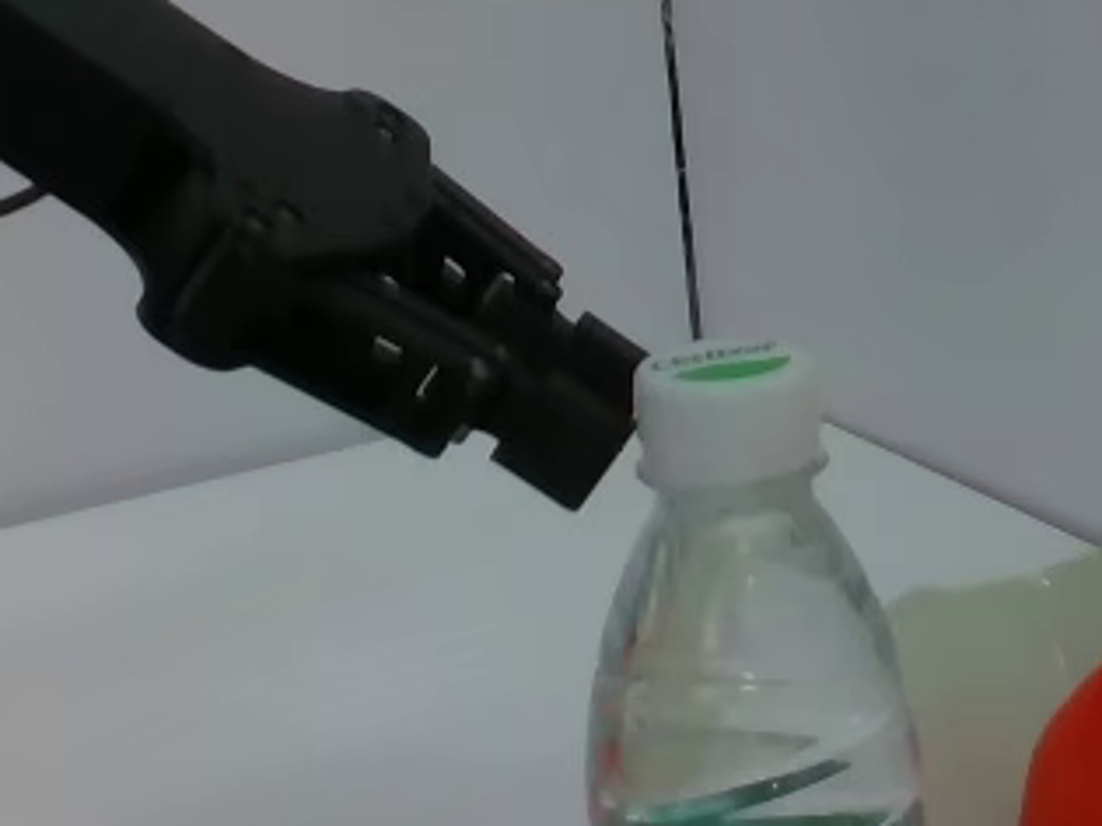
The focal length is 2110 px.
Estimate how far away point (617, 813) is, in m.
0.362
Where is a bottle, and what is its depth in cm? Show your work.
Location: (757, 806)
Edge pixels: (588, 747), (909, 729)
Apparent size = √((909 - 588)² + (747 - 729)²) = 322 px
Physical size ≈ 5.6 cm
Distance = focal length · physical size / apparent size = 2110 · 5.6 / 322 = 36.7 cm
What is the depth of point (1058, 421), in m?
0.748
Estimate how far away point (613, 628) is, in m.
0.368
